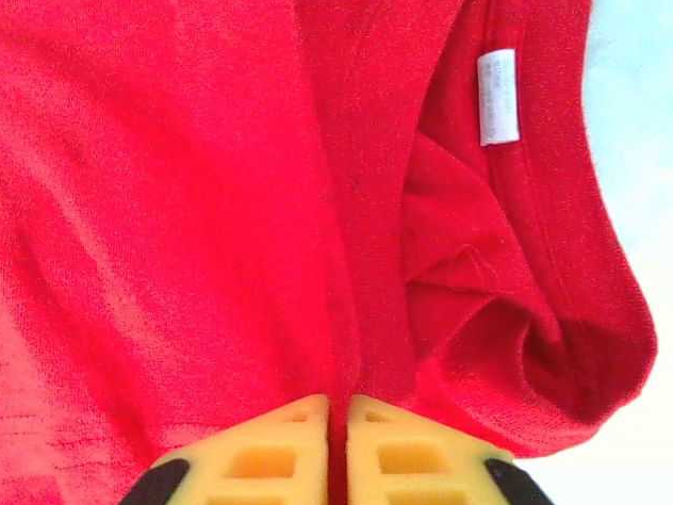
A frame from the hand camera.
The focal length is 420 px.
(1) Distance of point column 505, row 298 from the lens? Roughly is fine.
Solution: Approximately 12 cm.
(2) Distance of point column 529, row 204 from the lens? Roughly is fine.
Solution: Approximately 13 cm.
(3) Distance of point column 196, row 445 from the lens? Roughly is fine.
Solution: Approximately 7 cm.
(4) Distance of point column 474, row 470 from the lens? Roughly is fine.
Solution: Approximately 6 cm.
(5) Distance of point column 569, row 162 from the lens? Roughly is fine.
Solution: Approximately 13 cm.
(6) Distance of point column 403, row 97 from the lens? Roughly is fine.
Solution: Approximately 12 cm.
